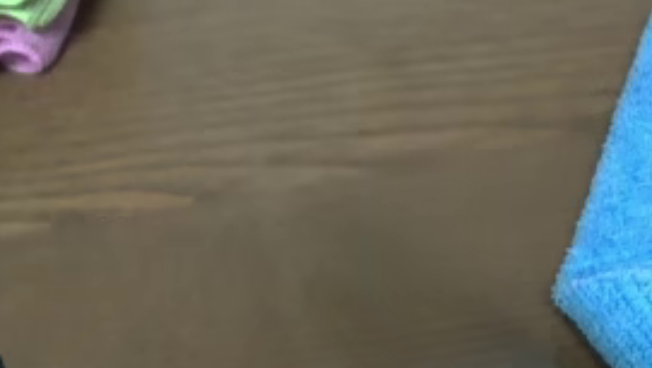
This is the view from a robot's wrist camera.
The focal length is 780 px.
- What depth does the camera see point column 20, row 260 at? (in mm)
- About 321 millimetres from the camera.
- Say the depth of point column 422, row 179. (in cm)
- Roughly 32.2 centimetres.
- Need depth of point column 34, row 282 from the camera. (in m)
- 0.313 metres from the camera.
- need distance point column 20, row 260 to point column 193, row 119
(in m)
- Close to 0.098 metres.
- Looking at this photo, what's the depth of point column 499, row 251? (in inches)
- It's roughly 11.5 inches from the lens.
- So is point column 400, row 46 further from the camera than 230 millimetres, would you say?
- Yes
